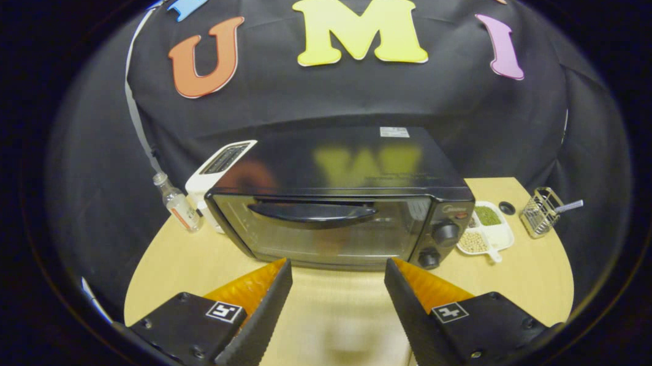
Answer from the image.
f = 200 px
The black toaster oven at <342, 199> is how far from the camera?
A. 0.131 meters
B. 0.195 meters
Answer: B
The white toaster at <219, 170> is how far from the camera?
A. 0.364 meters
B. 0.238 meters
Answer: A
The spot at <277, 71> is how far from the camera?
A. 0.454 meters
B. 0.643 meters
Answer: A
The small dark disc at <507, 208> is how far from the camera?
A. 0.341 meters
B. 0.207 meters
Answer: A
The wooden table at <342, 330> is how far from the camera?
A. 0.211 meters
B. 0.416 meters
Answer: A
